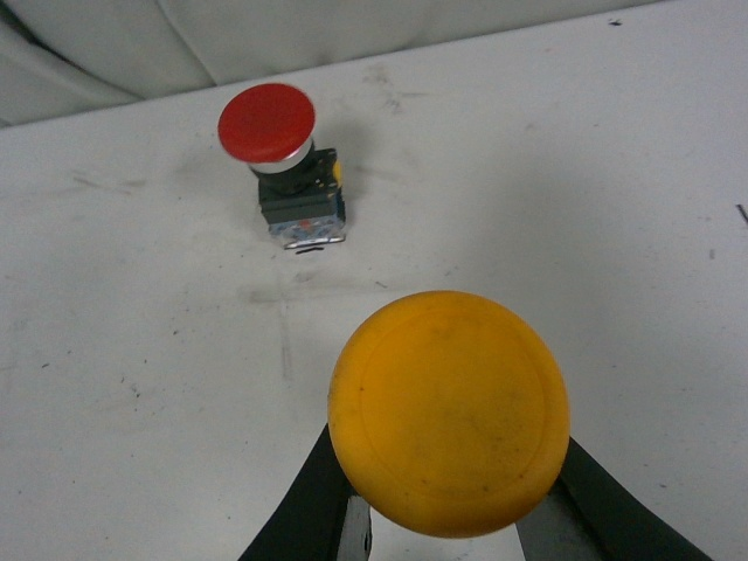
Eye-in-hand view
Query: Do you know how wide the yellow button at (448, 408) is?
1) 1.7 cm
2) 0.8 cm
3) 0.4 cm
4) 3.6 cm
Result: 4
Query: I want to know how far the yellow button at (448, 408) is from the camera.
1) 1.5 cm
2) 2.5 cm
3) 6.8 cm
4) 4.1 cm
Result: 3
